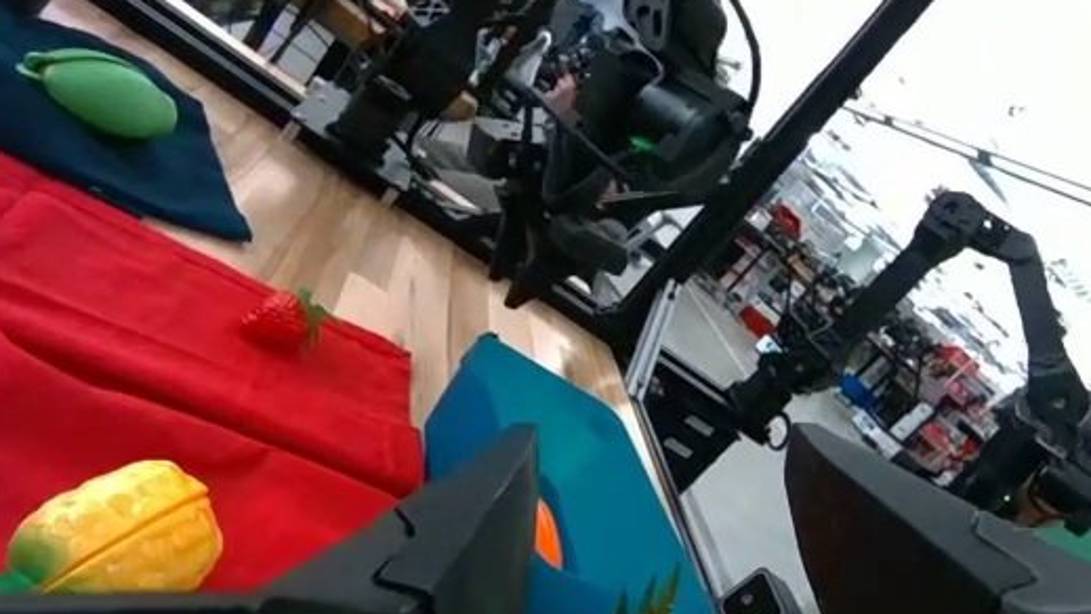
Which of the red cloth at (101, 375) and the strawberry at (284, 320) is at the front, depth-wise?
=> The red cloth.
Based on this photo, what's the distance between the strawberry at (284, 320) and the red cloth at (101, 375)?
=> Roughly 10.9 cm.
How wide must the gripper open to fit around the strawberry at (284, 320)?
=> Roughly 3.5 cm.
